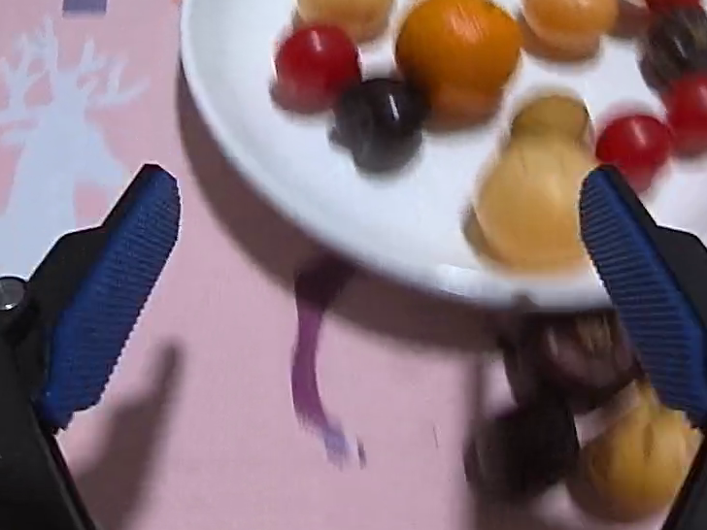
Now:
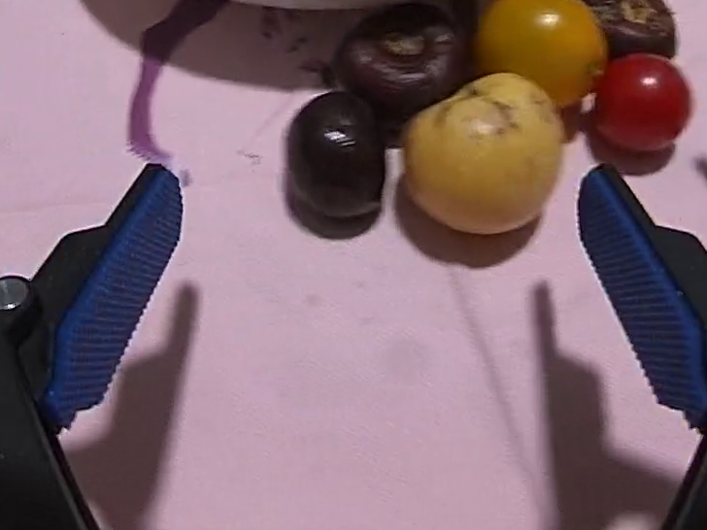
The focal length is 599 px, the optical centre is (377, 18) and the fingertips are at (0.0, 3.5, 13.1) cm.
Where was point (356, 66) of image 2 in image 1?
[548, 357]
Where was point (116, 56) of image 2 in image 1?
[265, 294]
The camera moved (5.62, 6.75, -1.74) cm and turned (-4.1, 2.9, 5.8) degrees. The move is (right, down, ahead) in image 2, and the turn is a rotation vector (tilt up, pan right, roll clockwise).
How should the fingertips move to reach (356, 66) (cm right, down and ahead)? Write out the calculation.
Match in image 1: (548, 357)
Lens distortion: too large to triangulate
Depth ≈ 17.1 cm
Right of the camera = (x − centre x) × depth / focal length = (356 − 377) × 17.1 / 599 = -0.6 cm
Down from the camera = (y − centre y) × depth / focal length = (66 − 18) × 17.1 / 599 = 1.4 cm
From the fingertips = (right, down, depth) − fingertips = (-0.6, 1.4, 17.1) − (0.0, 3.5, 13.1) = (-0.6, -2.1, 4.0) cm
Between the fingers? no
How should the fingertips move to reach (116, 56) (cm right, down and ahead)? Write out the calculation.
Match in image 1: (265, 294)
Lens distortion: too large to triangulate
Depth ≈ 19.6 cm
Right of the camera ≈ -9.2 cm
Down from the camera ≈ 1.3 cm
From the fingertips = (right, down, depth) − fingertips = (-9.2, 1.3, 19.6) − (0.0, 3.5, 13.1) = (-9.2, -2.2, 6.5) cm
Between the fingers? no
